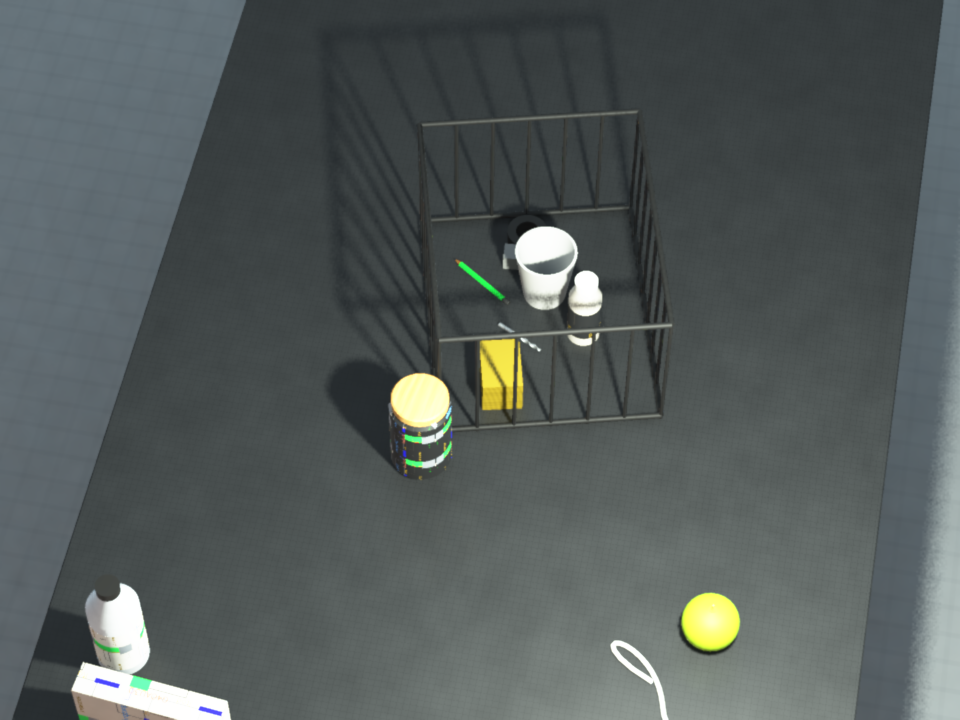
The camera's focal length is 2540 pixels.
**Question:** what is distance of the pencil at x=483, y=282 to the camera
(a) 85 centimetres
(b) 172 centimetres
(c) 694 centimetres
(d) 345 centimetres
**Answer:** d

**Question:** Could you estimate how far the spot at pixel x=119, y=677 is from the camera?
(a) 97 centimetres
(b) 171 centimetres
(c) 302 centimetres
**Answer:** c

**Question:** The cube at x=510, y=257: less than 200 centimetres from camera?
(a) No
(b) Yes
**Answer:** a

